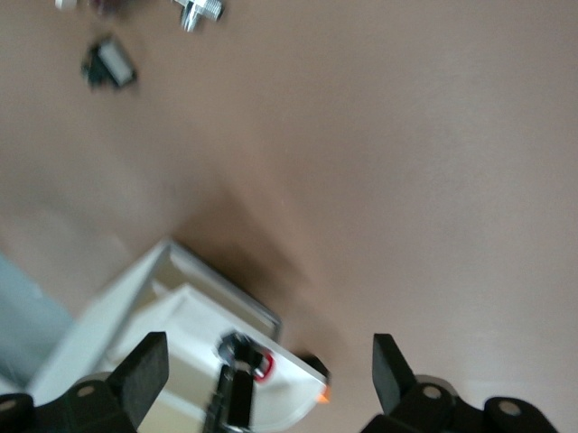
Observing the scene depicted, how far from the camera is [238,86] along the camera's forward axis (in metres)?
0.40

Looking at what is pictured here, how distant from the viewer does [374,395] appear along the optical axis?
2.702ft

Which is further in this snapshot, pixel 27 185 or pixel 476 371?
pixel 476 371

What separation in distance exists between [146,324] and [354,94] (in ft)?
1.34

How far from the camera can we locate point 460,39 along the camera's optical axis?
12.92 inches

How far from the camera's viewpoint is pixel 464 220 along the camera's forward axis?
45.8 cm

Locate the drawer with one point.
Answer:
(181, 316)

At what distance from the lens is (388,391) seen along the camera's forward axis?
0.13 meters

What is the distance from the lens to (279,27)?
0.35m

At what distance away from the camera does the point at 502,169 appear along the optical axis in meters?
0.40

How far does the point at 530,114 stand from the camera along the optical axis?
358mm

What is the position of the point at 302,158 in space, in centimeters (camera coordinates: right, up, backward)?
(1.4, 7.9, -44.6)

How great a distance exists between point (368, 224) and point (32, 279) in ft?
2.53

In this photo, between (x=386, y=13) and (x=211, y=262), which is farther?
(x=211, y=262)

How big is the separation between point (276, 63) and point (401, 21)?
13.1 cm

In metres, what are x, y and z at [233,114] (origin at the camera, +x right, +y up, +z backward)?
(-0.071, 0.130, -0.426)

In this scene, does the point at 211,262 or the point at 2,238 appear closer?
the point at 211,262

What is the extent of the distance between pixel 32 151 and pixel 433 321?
709 mm
